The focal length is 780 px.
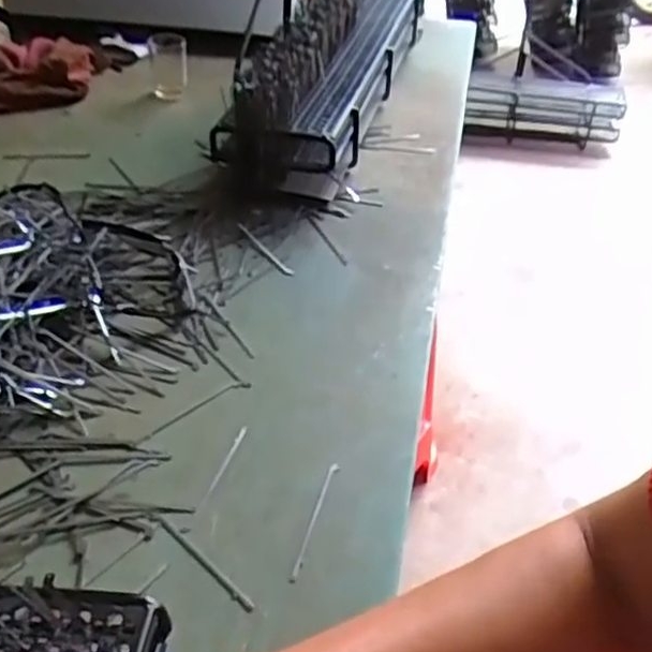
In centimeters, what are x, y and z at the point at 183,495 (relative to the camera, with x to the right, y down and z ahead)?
(-10.8, 12.9, 58.2)

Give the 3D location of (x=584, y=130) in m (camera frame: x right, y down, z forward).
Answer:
(0.829, -0.626, 2.519)

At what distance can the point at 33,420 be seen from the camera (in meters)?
0.64

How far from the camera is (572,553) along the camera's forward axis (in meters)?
0.34

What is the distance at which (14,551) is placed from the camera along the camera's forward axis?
54.0cm

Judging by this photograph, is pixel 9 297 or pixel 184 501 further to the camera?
pixel 9 297

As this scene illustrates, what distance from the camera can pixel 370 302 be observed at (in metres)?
0.79

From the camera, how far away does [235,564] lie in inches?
21.12

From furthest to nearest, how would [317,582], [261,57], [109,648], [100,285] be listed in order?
[261,57] > [100,285] > [317,582] > [109,648]

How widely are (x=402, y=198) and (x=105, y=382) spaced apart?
436mm

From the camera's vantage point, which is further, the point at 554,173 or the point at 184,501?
the point at 554,173

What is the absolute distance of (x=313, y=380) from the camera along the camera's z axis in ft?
2.28

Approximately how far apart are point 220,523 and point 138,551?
0.200 feet

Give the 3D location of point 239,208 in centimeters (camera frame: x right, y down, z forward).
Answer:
(-10.2, -13.8, 91.9)

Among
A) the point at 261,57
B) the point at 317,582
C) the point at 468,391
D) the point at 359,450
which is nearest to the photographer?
the point at 317,582

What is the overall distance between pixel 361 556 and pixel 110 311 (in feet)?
1.12

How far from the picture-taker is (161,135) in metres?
1.12

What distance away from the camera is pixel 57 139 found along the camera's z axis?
3.458 feet

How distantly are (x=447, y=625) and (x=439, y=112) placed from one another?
0.94m

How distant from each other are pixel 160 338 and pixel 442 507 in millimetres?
773

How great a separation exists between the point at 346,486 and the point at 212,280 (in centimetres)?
29.9

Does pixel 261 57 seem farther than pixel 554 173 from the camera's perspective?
No

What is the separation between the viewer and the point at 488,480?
4.587 ft
